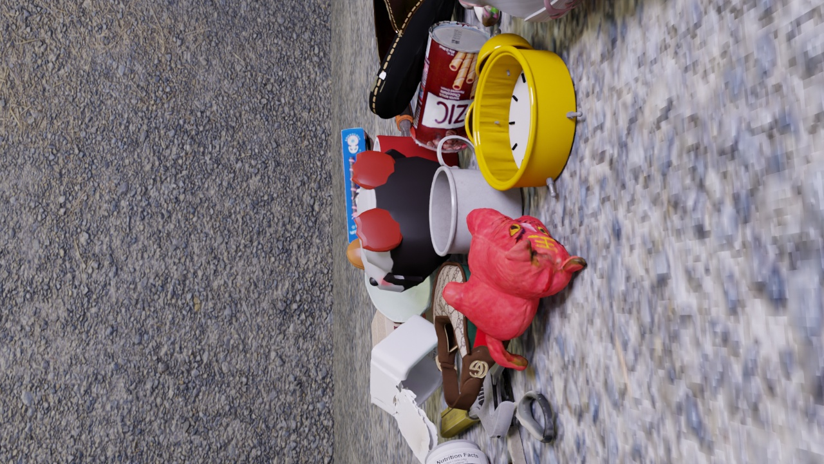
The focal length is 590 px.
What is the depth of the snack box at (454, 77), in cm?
63.5
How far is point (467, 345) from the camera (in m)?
0.55
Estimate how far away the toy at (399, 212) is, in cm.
68.9
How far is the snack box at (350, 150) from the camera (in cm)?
81.8
